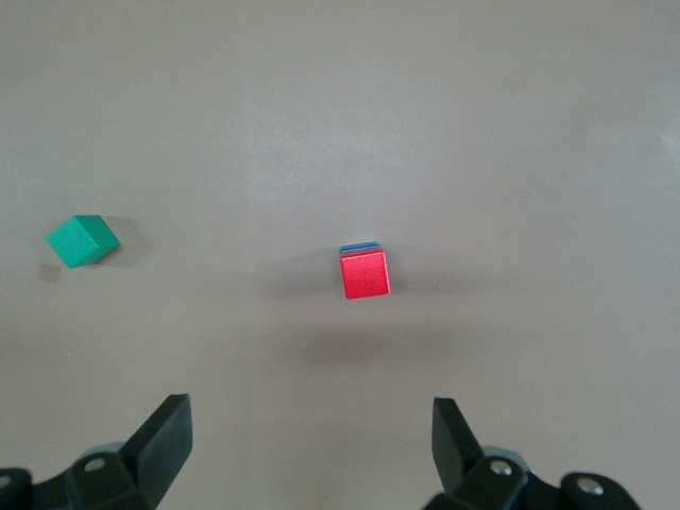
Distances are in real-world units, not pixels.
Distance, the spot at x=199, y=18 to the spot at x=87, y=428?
0.588 m.
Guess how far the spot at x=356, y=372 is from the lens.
0.573 m.
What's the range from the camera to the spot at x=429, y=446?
0.585 m.
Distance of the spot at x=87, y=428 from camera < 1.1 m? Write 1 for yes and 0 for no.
1
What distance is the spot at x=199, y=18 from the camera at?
0.521 m.
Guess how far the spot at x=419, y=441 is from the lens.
0.584 m.
